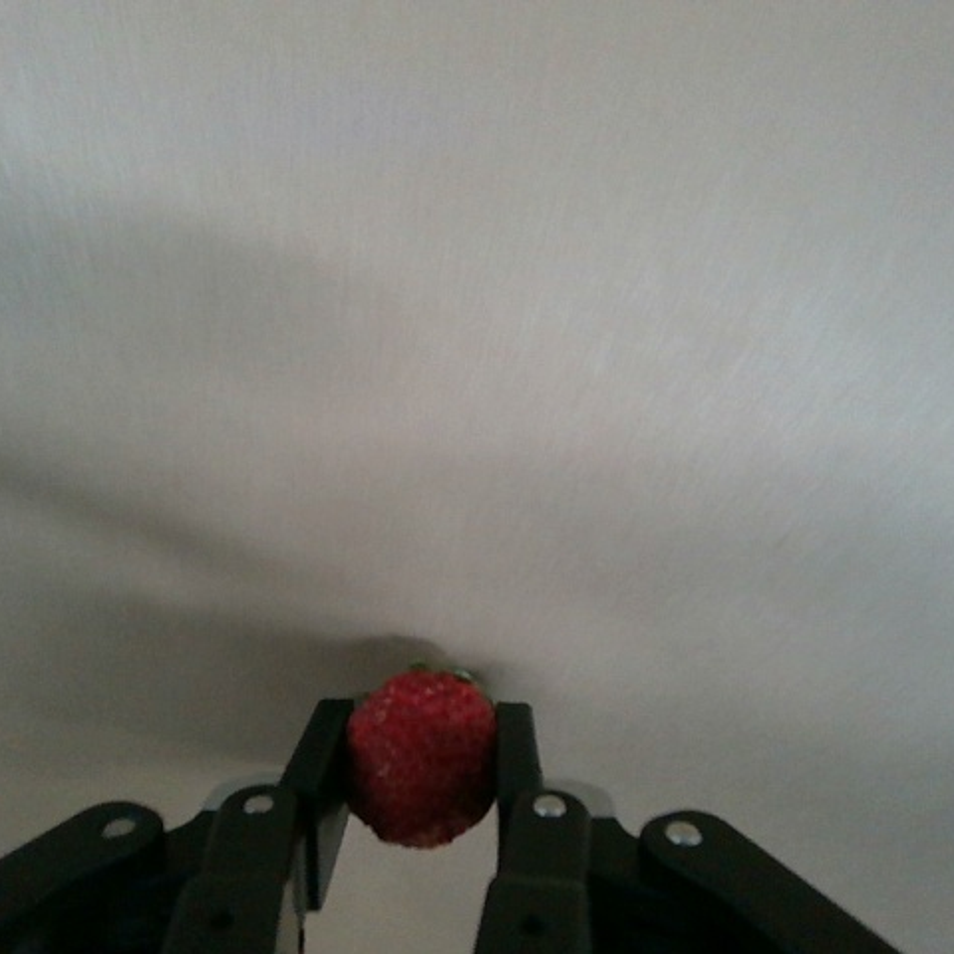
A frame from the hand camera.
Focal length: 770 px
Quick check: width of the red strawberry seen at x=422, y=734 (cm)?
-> 2.6 cm.
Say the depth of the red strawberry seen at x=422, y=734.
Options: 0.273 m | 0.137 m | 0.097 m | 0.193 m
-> 0.137 m
